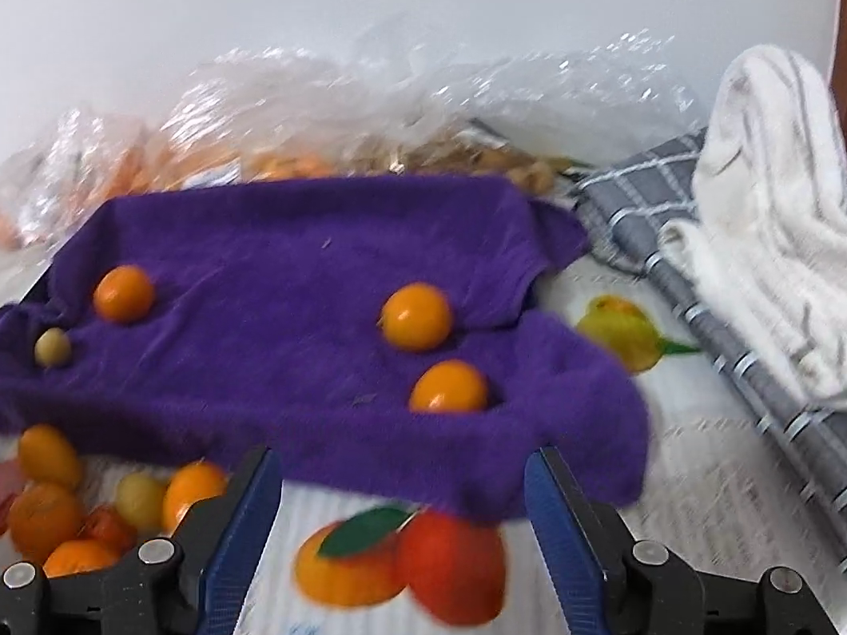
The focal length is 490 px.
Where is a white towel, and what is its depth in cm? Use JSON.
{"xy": [813, 278], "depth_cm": 18.6}
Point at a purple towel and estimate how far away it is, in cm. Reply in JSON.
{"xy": [257, 343], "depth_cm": 26.5}
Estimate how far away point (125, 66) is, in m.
0.40
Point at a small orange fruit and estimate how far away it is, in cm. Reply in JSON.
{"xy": [417, 317], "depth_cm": 24.0}
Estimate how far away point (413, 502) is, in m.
0.19
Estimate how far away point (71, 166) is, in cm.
36.4
